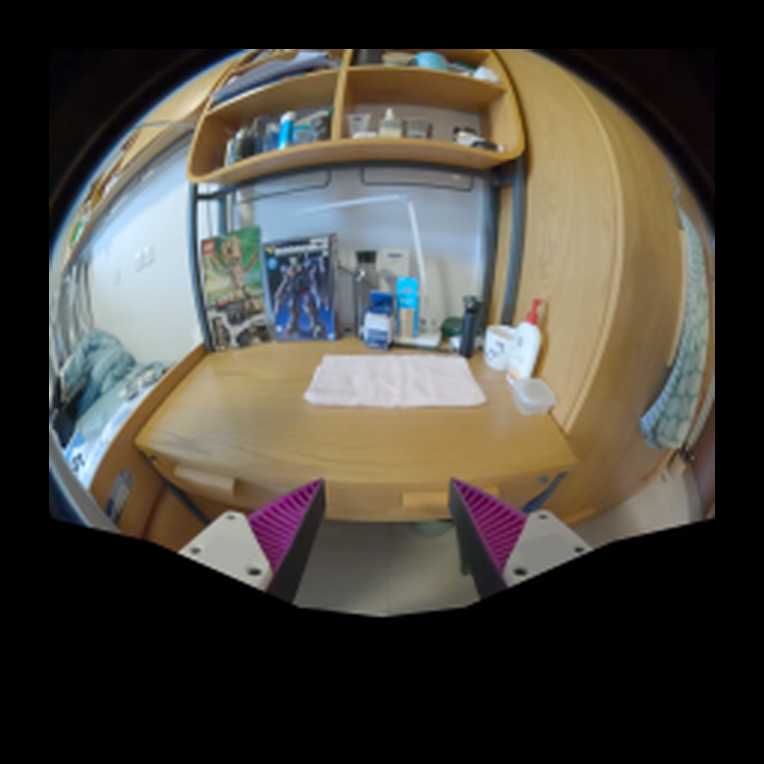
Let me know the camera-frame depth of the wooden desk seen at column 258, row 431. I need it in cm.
42.7 centimeters
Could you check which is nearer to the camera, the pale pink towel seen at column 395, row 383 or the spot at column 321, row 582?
the pale pink towel seen at column 395, row 383
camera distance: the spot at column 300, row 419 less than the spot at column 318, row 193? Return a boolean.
true
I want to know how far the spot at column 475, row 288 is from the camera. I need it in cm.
80.9 centimeters
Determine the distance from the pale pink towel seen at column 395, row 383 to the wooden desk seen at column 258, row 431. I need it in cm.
29.1 centimeters
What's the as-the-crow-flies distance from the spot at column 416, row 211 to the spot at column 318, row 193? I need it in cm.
31.9 centimeters
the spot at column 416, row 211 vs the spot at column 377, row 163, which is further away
the spot at column 416, row 211
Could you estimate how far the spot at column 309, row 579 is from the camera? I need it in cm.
75.4 centimeters
